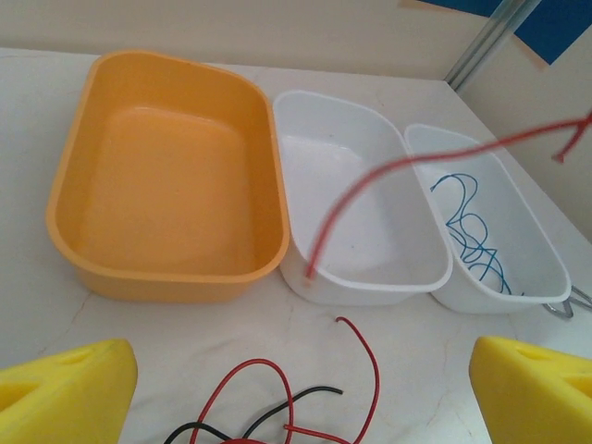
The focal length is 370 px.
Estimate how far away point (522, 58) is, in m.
0.686
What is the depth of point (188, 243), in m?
0.316
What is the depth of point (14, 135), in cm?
31.8
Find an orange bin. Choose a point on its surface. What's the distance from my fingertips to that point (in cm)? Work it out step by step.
Where the fingertips would meet: at (302, 356), depth ≈ 9.4 cm
Orange bin: at (167, 212), depth ≈ 32.7 cm
Forward = object depth - fingertip depth = 32.7 - 9.4 = 23.3 cm
Right of the fingertips ≈ -11.7 cm
Down from the fingertips ≈ -4.3 cm
Total distance = √(forward² + right² + down²) = √(23.3² + (-11.7)² + (-4.3)²) = 26.4 cm
